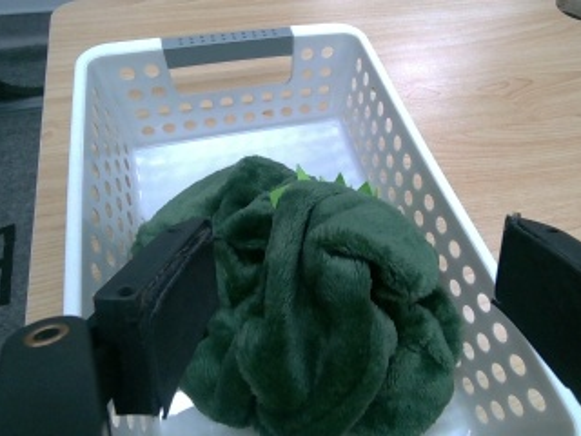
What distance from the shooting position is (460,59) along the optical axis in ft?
1.193

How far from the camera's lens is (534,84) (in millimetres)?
350

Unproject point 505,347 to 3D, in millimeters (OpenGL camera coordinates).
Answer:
(92, -56, -162)

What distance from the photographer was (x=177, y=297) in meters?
0.077

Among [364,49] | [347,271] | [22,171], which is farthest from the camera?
[22,171]

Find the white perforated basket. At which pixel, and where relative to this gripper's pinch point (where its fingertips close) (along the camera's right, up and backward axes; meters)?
(403,153), offset (0.046, 0.043, -0.102)

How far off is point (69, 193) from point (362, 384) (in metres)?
0.143

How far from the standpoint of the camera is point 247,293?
182 mm

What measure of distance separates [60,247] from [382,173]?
20.2cm

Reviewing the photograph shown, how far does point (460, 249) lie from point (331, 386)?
3.64 inches

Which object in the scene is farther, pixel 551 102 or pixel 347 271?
pixel 551 102

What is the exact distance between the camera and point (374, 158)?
0.829 feet

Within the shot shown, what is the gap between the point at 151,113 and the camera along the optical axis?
266 millimetres

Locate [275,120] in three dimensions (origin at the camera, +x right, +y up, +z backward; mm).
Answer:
(-11, 73, -296)

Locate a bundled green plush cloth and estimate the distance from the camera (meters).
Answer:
(322, 309), 0.139 meters

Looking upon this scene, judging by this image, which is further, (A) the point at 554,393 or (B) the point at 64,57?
(B) the point at 64,57

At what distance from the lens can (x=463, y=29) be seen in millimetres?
390

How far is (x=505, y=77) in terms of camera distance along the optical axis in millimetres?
353

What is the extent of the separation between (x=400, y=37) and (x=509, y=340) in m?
0.316
